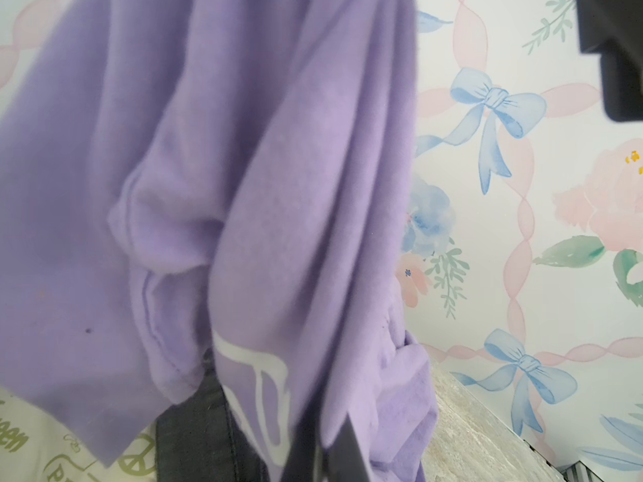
- distance camera to the point at 588,425 (cm): 56.4
- the point at 553,250 to the point at 539,30 dist (cm): 31.1
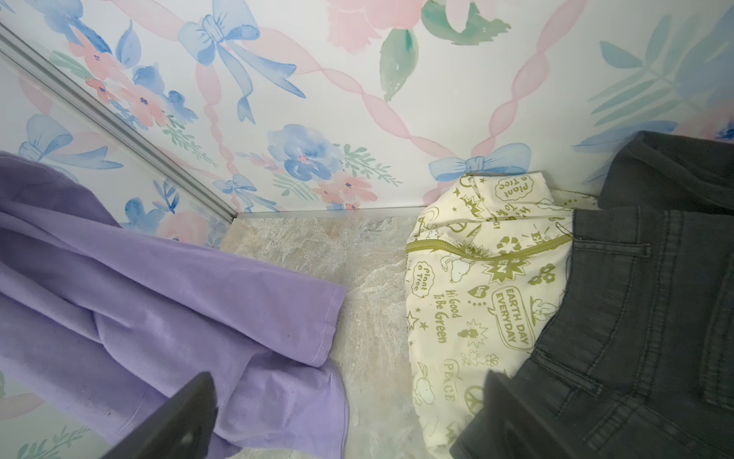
- distance camera to the point at 236,87 (cm): 43.8
- the point at 637,338 to the point at 236,87 dist (cm): 57.8
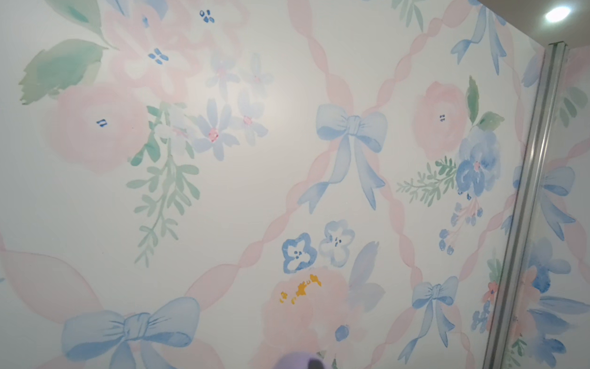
- distance camera to the point at 235,336 (cm): 43.7
- the point at 235,336 to the point at 345,185 dist (cm): 26.7
